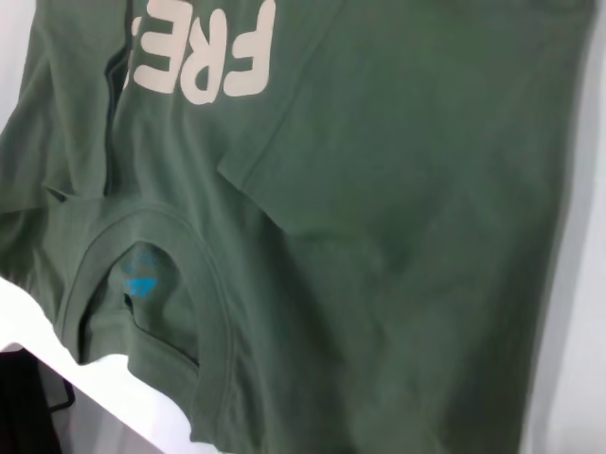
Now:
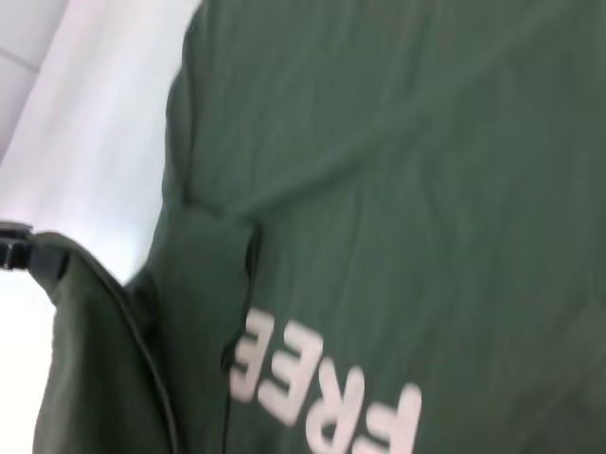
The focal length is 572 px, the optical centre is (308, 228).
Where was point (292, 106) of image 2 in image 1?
out of view
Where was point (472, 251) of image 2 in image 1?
out of view
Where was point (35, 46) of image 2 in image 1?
out of view
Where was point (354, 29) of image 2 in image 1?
out of view
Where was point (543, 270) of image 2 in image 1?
out of view
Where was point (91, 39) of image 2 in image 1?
out of view
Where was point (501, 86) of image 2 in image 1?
out of view
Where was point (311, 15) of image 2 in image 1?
out of view
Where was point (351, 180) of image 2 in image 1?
out of view
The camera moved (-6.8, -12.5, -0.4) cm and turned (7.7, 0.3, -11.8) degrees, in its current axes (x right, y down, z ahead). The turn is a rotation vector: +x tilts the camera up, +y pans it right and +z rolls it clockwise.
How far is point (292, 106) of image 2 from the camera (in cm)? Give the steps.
Match in image 1: out of view, so can't triangulate
Depth ~ 43.9 cm
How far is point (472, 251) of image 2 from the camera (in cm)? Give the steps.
Match in image 1: out of view, so can't triangulate
Depth ~ 30.8 cm
